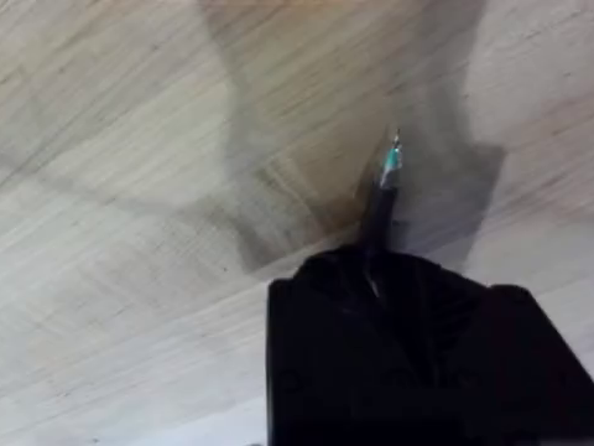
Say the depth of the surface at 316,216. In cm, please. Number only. 19.6
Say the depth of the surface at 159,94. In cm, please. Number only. 15.8
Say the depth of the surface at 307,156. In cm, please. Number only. 17.8
